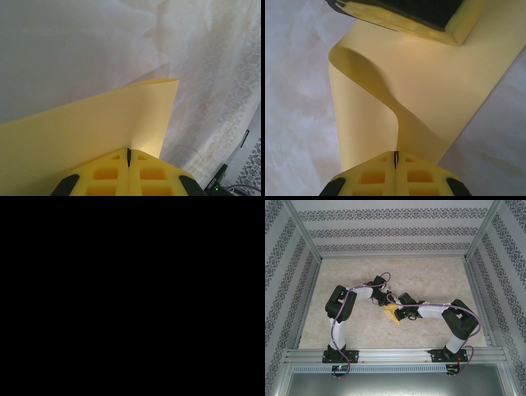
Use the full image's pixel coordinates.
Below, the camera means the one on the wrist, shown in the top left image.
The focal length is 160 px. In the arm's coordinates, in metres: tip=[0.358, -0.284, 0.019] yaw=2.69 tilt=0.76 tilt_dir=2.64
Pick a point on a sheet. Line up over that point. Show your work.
Sheet: pixel (101, 122)
Spot straight below the gripper: (126, 155)
Offset right in the image ≈ -0.014 m
Offset up in the image ≈ 0.032 m
Image right, in the arm's axes = (cos(yaw), sin(yaw)) = (cos(2.69), sin(2.69)) = (-0.900, 0.436)
Image up, in the arm's axes = (-sin(yaw), cos(yaw)) = (-0.436, -0.900)
Move = offset right * image right + offset up * image up = -0.014 * (-0.900, 0.436) + 0.032 * (-0.436, -0.900) = (-0.001, -0.035) m
Goal = tip + move = (0.358, -0.284) + (-0.001, -0.035) = (0.357, -0.319) m
Length of the move = sqrt((-0.001)^2 + (-0.035)^2) = 0.035 m
Lined up to begin with (within 0.02 m)? 0.035 >= 0.02, so no
